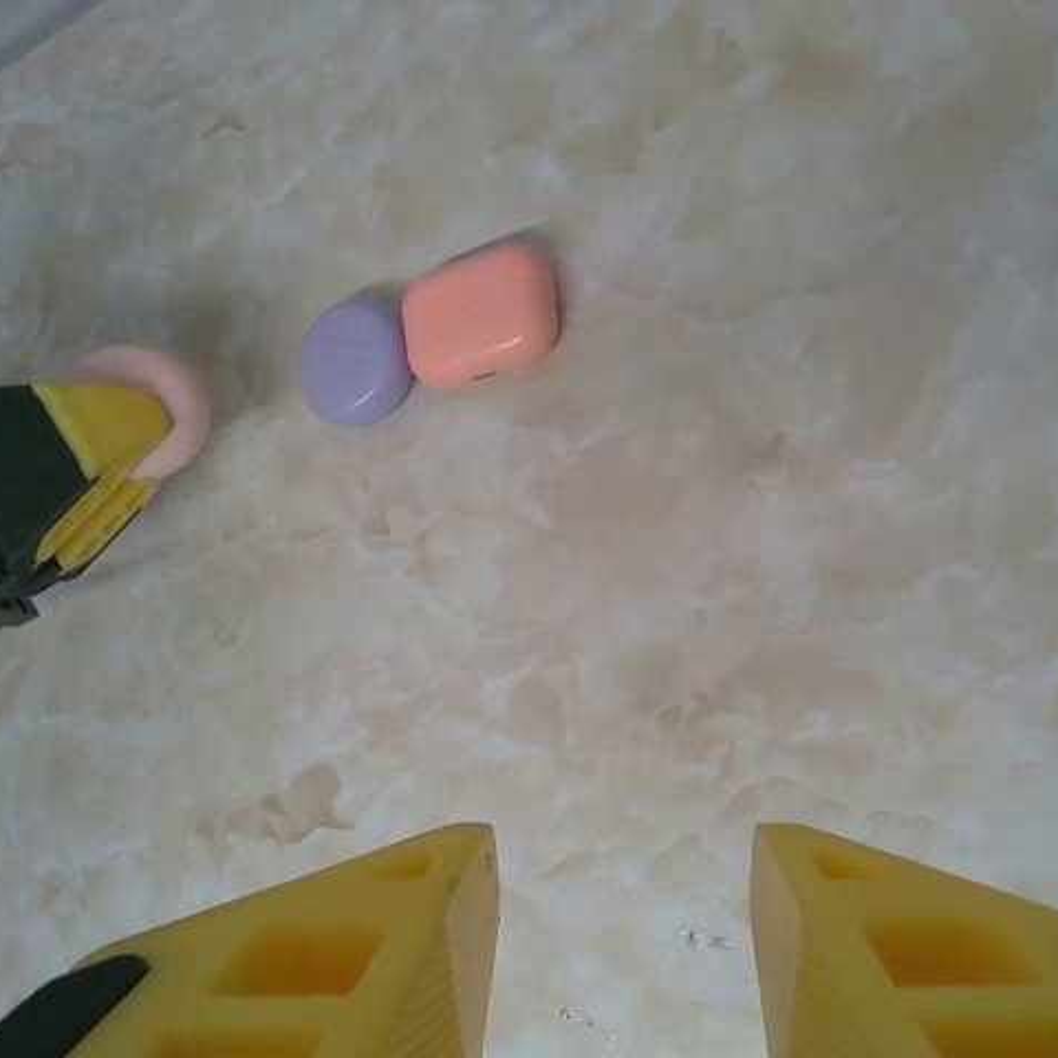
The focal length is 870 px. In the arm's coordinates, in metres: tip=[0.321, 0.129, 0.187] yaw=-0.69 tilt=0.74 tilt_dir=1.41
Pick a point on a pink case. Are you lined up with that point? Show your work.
Pink case: pixel (479, 318)
Spot straight below the gripper: (873, 753)
Offset right in the image ≈ -0.123 m
Offset up in the image ≈ 0.147 m
Image right, in the arm's axes = (cos(yaw), sin(yaw)) = (cos(-0.69), sin(-0.69)) = (0.771, -0.637)
Image up, in the arm's axes = (-sin(yaw), cos(yaw)) = (0.637, 0.771)
Move = offset right × image right + offset up × image up = -0.123 × (0.771, -0.637) + 0.147 × (0.637, 0.771) = (-0.001, 0.192) m
New position = tip + move = (0.321, 0.129) + (-0.001, 0.192) = (0.320, 0.321) m
Distance to move = √((-0.001)² + 0.192²) = 0.192 m
Lined up (within 0.02 m)? 0.192 ≥ 0.02, so no
